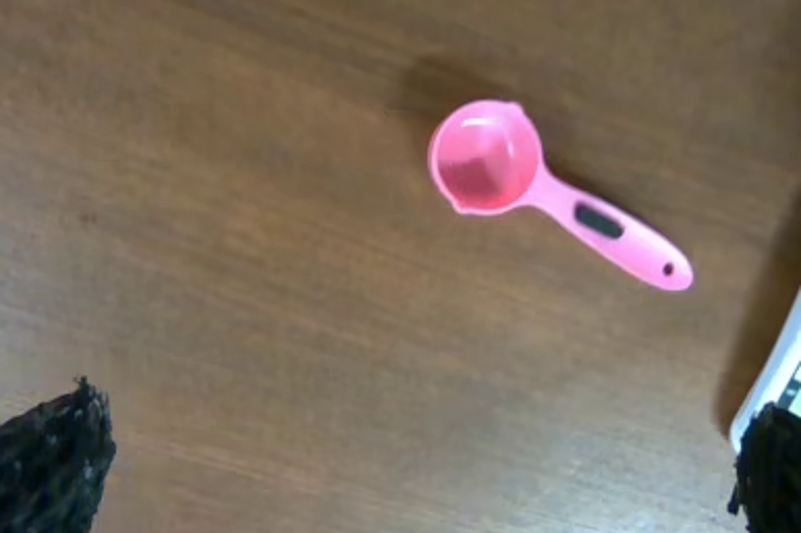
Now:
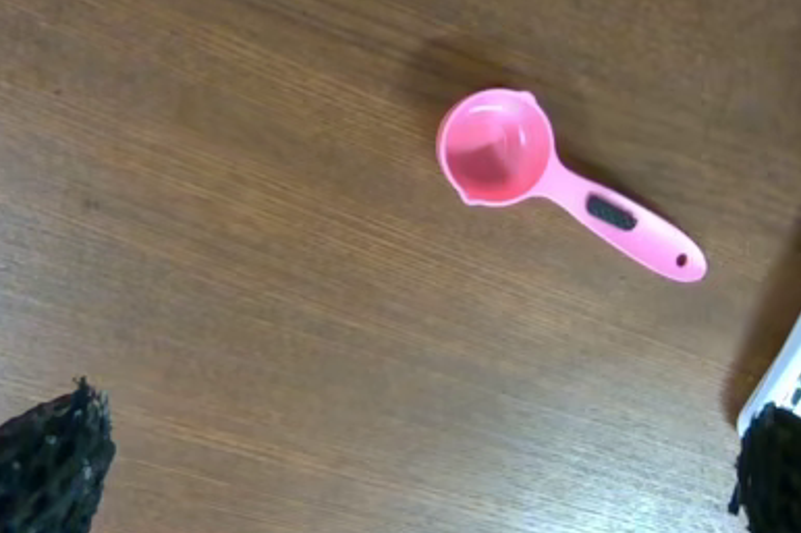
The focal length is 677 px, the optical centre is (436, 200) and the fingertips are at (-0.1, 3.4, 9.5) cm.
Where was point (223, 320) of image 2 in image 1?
[218, 334]
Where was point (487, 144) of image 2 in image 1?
[477, 155]
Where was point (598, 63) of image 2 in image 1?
[581, 79]
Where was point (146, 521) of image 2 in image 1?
out of view
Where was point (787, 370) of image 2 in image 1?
[777, 375]
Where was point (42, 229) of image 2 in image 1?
[39, 244]
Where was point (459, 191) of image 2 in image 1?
[451, 201]
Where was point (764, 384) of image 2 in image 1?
[755, 391]
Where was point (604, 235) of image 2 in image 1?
[593, 244]
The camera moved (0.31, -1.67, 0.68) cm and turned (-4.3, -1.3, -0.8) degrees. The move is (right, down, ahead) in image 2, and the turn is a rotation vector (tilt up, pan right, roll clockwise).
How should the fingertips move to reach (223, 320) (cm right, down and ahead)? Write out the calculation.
Same point in image 1: (218, 334)
Lens distortion: small
Without the rotation = (218, 334) rotated by (4.3, 1.3, 0.8) degrees = (236, 278)
Shift in y = 278 − 320 = -42 px
Pixels from centre = 278 − 200 = 78 px
Depth = (focal length × move down − pixels from centre × move ahead) / shift = (677 × (-1.67) − 78 × 0.68) / (-42) = (-1130.59 − 53.04) / (-42) = -1183.63 / (-42) = 28.2 cm
Right of the camera = (x − centre x) × depth / focal length = (223 − 436) × 28.2 / 677 = -8.9 cm
Down from the camera = (y − centre y) × depth / focal length = (320 − 200) × 28.2 / 677 = 5.0 cm
Offset = (right, down, depth) − fingertips = (-8.9, 5.0, 28.2) − (-0.1, 3.4, 9.5) = (-8.8, 1.6, 18.7) cm
If I closed now, would that point be between the fingertips? no
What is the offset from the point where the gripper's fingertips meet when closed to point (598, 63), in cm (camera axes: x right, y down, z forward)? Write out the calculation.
Same point in image 1: (581, 79)
Lens distortion: small
Without the rotation = (581, 79) rotated by (4.3, 1.3, 0.8) degrees = (602, 27)
Shift in y = 27 − 63 = -36 px
Pixels from centre = 27 − 200 = -173 px
Depth = (focal length × move down − pixels from centre × move ahead) / shift = (677 × (-1.67) − (-173) × 0.68) / (-36) = (-1130.59 − (-117.64)) / (-36) = -1012.95 / (-36) = 28.1 cm
Right of the camera = (x − centre x) × depth / focal length = (598 − 436) × 28.1 / 677 = 6.7 cm
Down from the camera = (y − centre y) × depth / focal length = (63 − 200) × 28.1 / 677 = -5.7 cm
Offset = (right, down, depth) − fingertips = (6.7, -5.7, 28.1) − (-0.1, 3.4, 9.5) = (6.8, -9.1, 18.6) cm
If I closed now, would that point be between the fingertips? no
